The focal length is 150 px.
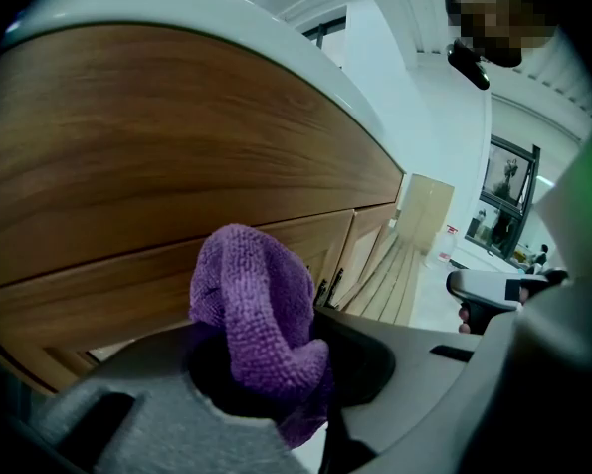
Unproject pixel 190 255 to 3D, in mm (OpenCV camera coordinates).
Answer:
(-44, 8, 54)

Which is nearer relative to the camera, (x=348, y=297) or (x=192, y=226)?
(x=192, y=226)

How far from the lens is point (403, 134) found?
1.664m

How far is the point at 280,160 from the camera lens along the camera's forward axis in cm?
6.2

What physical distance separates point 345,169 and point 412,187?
235.3 cm

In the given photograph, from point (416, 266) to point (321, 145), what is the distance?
5.419 feet

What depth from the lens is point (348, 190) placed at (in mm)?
122

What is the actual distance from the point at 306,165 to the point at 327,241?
0.074m

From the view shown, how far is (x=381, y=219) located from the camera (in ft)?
0.897

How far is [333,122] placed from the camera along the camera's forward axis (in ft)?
0.246

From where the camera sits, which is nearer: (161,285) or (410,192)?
(161,285)

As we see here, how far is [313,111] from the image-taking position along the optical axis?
6.2cm

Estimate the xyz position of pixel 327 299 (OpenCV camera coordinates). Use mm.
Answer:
(47, 92, 212)

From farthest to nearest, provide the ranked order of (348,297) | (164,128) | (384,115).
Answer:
(384,115), (348,297), (164,128)

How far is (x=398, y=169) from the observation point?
253mm

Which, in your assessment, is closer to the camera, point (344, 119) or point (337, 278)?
point (344, 119)

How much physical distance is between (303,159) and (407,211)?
92.34 inches

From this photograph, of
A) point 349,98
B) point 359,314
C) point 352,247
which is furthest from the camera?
point 359,314

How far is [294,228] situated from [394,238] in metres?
1.885

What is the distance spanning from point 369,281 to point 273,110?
107.0 centimetres

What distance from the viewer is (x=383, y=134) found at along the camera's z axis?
0.134 metres

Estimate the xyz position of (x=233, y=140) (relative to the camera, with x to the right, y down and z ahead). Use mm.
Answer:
(-22, -34, 44)

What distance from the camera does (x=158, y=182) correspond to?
0.033 m
